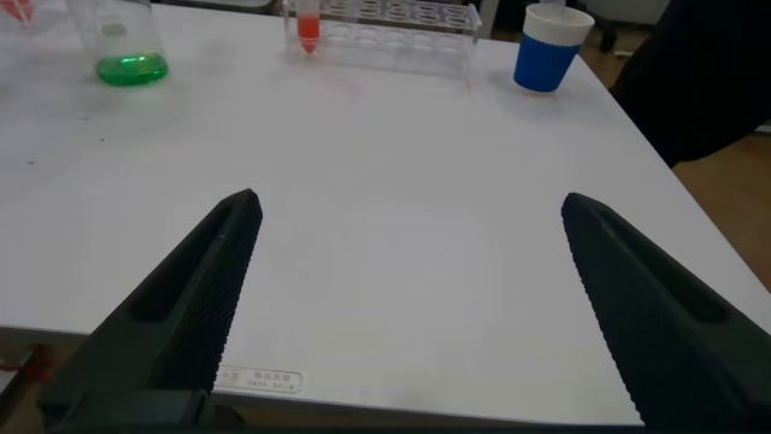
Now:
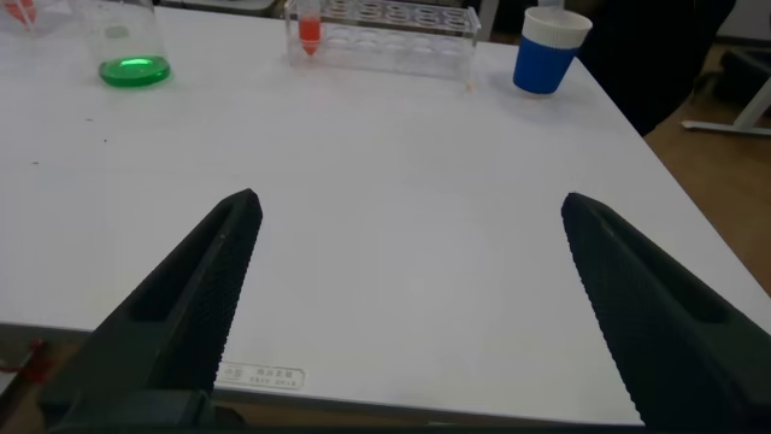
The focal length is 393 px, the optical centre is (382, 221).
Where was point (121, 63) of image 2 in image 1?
[118, 61]
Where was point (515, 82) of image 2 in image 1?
[516, 80]
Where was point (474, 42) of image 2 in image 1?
[474, 40]
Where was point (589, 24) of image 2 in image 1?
[591, 21]
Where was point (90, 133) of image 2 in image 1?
[87, 132]
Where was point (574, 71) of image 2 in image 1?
[575, 69]
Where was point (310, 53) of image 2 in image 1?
[309, 51]
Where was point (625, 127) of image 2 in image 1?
[627, 125]
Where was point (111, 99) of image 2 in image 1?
[108, 98]
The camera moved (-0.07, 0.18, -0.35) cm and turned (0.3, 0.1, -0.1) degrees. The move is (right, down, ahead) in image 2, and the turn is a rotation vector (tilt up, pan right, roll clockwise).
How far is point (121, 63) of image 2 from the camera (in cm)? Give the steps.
Same point in image 1: (118, 61)
Lens distortion: small
Without the rotation = (118, 61) rotated by (-0.3, -0.1, 0.1) degrees = (118, 63)
Disparity in x = 118 - 121 = -3 px, too small to triangulate
Depth by eye ~ 41.4 cm
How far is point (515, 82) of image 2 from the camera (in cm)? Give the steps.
Same point in image 1: (516, 80)
Lens distortion: small
Without the rotation = (516, 80) rotated by (-0.3, -0.1, 0.1) degrees = (515, 83)
Disparity in y = 83 - 82 = 1 px, too small to triangulate
Depth by eye ~ 52.3 cm
